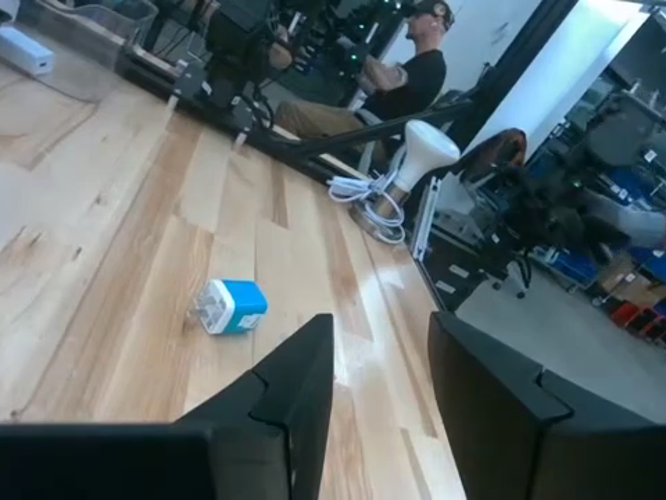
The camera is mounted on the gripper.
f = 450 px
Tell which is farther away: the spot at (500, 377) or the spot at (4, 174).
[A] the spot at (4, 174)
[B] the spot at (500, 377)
A
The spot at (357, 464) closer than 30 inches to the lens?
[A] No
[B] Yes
B
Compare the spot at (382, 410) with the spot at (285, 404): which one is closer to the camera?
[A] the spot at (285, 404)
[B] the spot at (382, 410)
A
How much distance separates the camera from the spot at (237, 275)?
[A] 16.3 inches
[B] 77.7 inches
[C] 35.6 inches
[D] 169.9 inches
A
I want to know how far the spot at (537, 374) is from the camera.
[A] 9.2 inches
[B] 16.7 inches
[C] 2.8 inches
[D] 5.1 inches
C
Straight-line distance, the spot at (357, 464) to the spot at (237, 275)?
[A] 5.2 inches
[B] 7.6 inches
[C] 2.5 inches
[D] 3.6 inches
B
